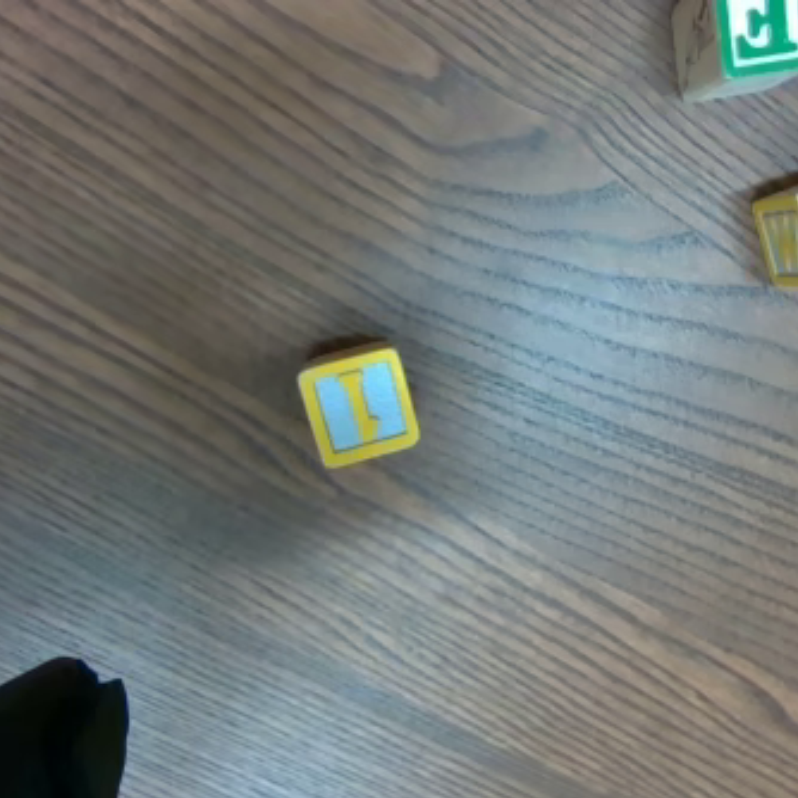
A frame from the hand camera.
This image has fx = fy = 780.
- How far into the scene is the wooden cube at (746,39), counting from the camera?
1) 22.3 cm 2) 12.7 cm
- 1
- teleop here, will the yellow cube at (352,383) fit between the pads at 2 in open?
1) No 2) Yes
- 2
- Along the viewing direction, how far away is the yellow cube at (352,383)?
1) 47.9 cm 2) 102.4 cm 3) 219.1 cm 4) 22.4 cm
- 4
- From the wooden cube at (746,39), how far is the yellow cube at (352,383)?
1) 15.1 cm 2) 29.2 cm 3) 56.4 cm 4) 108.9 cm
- 1
